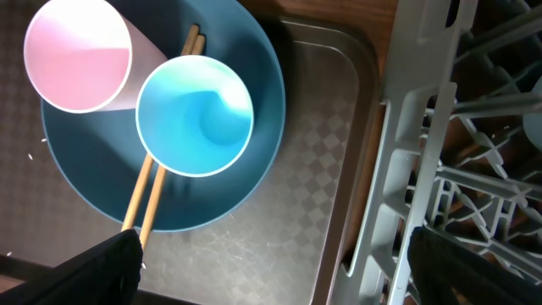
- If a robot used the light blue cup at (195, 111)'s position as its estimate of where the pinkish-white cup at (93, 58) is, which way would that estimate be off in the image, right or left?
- right
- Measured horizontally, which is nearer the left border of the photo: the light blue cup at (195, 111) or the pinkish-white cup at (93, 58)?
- the pinkish-white cup
